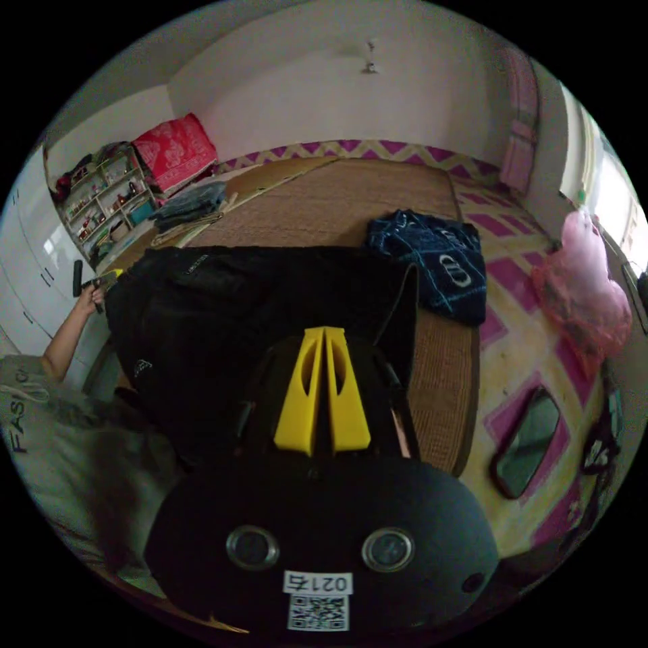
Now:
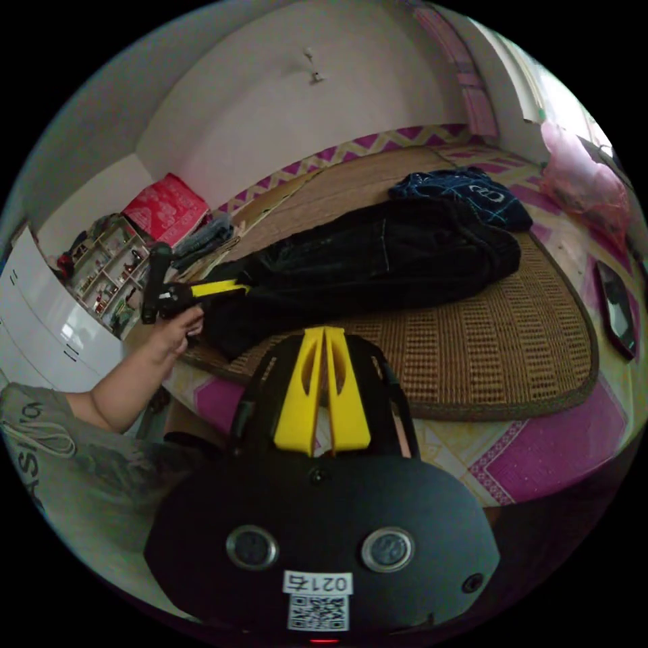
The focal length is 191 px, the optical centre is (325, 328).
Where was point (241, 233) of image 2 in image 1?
[226, 209]
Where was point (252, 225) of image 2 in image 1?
[241, 201]
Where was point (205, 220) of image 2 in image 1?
[210, 169]
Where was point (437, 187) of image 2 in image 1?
[405, 247]
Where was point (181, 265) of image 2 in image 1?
[163, 225]
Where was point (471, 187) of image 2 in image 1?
[442, 258]
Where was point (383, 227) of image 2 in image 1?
[324, 279]
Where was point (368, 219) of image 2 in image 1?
[321, 259]
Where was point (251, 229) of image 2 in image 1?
[237, 207]
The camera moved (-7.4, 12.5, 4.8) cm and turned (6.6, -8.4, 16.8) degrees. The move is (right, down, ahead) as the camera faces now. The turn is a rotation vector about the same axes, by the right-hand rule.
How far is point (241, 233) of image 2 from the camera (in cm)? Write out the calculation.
In image 1: (226, 209)
Lens distortion: too large to triangulate
Depth by eye ≈ 80.5 cm
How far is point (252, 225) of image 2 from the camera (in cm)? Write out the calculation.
In image 1: (241, 201)
Lens distortion: too large to triangulate
Depth by eye ≈ 88.5 cm
